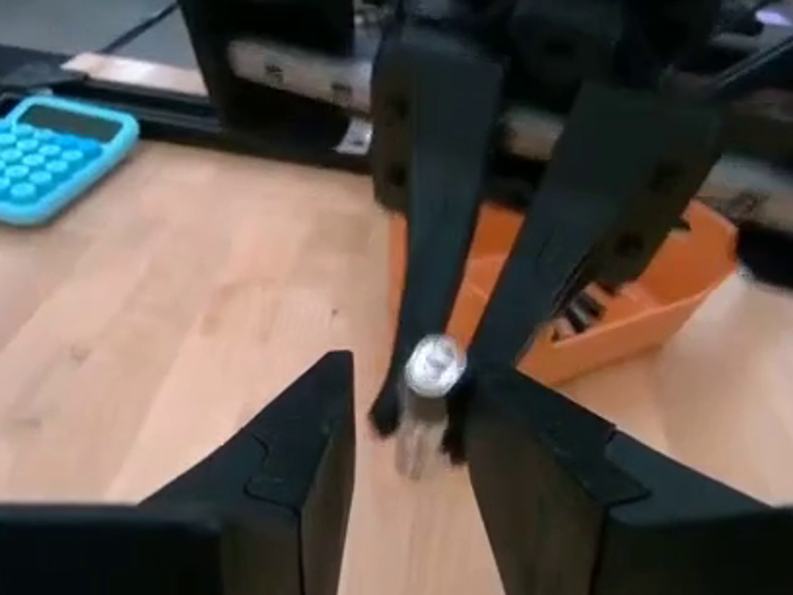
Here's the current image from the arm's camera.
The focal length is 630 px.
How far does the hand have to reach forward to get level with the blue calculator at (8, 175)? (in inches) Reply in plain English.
Along where the gripper points, the separation between its tips and the blue calculator at (8, 175) is 13.5 in.
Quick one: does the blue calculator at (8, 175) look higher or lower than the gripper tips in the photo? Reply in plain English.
The blue calculator at (8, 175) is higher in the photo.
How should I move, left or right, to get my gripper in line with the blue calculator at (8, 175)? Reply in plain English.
The blue calculator at (8, 175) lies to the gripper's left.
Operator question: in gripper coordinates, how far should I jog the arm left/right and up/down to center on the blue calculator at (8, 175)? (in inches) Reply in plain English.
To center the blue calculator at (8, 175) on the tool axis, the gripper moves 10.1 in left and 1.2 in down.
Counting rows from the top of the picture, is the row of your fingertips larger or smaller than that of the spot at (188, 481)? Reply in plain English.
The row number is smaller for the fingertips.
